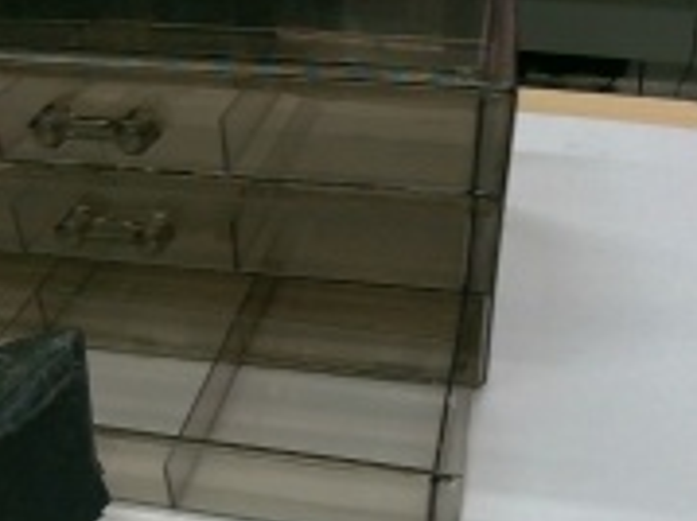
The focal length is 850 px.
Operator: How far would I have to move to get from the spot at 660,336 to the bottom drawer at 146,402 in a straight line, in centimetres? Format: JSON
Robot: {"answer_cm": 17.9}
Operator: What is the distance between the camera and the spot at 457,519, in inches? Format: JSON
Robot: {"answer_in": 8.3}
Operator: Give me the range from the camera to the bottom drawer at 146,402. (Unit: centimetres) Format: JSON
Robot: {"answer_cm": 27.2}
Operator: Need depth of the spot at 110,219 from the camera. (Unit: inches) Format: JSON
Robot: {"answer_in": 10.3}
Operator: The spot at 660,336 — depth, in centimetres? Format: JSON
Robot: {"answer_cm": 29.7}
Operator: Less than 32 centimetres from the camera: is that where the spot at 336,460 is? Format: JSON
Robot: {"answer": true}
